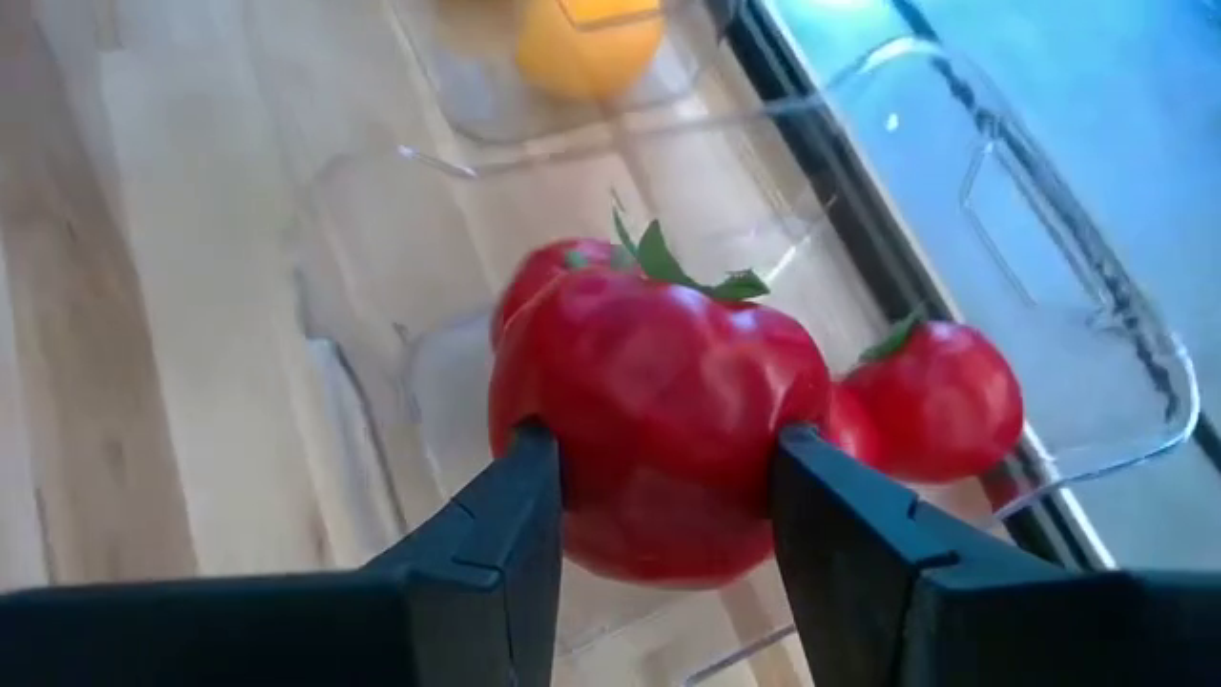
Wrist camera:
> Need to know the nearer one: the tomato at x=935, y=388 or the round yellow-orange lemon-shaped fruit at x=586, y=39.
The tomato
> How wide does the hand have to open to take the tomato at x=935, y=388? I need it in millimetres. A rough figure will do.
56 mm
